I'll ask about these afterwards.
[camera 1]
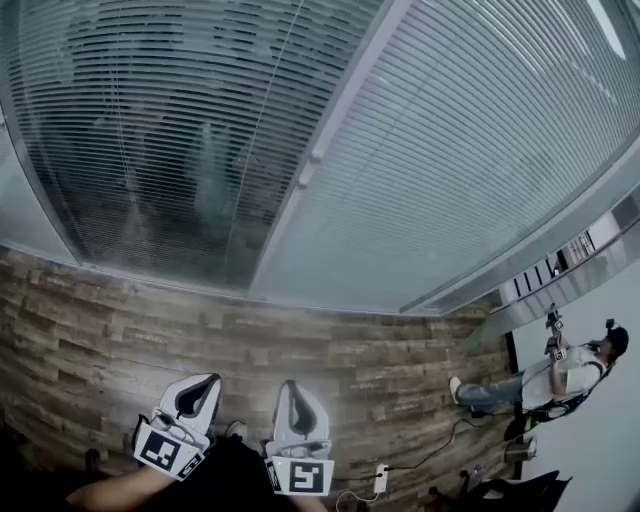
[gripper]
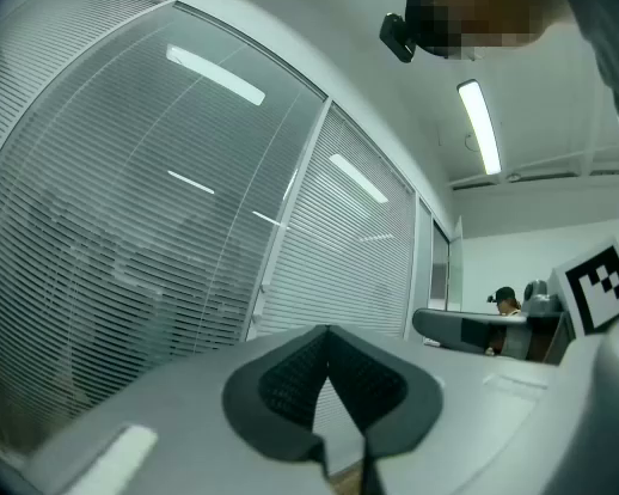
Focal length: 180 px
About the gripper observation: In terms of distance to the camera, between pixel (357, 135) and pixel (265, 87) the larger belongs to pixel (357, 135).
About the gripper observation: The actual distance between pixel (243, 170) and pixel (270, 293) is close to 498 millimeters.
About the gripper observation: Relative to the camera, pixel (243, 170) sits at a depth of 673 millimeters.
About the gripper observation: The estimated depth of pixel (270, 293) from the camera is 695 millimeters.
